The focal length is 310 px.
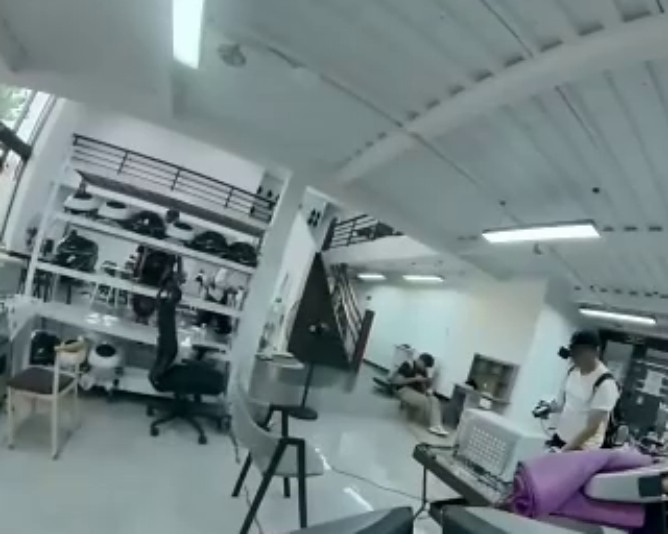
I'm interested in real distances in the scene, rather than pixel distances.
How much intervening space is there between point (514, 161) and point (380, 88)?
1306 millimetres

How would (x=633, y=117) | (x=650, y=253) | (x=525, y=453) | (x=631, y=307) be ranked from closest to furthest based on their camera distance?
(x=525, y=453)
(x=633, y=117)
(x=650, y=253)
(x=631, y=307)

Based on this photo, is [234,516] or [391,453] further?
[391,453]

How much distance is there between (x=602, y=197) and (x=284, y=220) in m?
3.316

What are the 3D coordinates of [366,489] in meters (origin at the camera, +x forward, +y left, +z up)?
(2.166, -0.181, -1.798)

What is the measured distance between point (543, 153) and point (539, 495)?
9.367 feet

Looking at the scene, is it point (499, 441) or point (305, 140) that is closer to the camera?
point (499, 441)

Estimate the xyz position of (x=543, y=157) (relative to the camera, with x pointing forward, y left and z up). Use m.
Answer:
(2.344, -1.687, 1.039)

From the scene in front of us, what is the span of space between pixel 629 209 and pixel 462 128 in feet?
5.813

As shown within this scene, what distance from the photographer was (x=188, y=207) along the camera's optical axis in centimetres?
321.7

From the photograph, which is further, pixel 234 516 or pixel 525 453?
pixel 234 516

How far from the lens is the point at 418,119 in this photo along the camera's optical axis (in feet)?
8.549

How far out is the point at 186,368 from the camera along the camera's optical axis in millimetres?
2659

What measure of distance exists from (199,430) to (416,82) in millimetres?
3193

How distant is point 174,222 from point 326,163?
191.0cm

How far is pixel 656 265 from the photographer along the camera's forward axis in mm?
2643

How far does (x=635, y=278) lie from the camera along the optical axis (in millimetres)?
3166

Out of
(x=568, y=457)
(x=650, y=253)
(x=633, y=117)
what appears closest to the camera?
(x=568, y=457)

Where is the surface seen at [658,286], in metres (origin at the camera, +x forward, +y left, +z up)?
(2.992, -4.430, 0.042)

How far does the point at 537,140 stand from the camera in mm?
2201

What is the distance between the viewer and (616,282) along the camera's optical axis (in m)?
3.562

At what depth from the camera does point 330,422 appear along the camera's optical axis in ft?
11.985

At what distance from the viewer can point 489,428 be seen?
140.9cm
